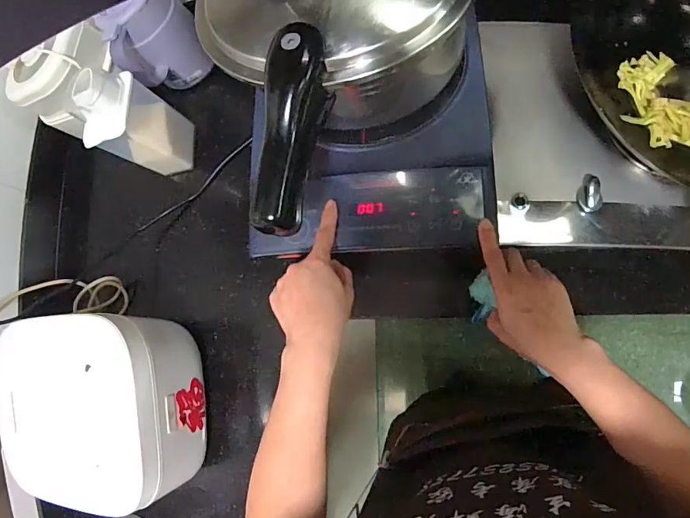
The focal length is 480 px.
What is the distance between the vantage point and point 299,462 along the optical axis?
0.399 m

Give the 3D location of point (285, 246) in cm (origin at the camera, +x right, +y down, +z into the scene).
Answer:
(-7.4, -1.6, 59.1)

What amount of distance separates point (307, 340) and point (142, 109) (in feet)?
1.648

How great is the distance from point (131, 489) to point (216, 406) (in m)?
0.237

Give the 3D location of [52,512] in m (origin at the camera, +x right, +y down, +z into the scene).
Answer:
(-0.580, 0.452, 0.685)

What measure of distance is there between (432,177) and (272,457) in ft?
1.157

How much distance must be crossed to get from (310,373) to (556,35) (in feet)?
2.245

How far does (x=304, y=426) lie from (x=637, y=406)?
311 millimetres

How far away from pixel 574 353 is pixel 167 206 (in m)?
0.693

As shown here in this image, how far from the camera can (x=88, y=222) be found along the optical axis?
33.37 inches

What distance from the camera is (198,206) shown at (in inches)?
31.20

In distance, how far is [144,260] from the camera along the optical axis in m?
0.803

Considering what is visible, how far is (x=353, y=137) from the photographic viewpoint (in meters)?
0.581

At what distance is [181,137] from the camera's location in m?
0.759

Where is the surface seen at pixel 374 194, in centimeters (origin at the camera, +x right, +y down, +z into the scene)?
(3.4, -7.6, 55.8)

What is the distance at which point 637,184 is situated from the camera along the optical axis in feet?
2.022

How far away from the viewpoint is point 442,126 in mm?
552

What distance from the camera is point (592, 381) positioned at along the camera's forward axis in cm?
38.5
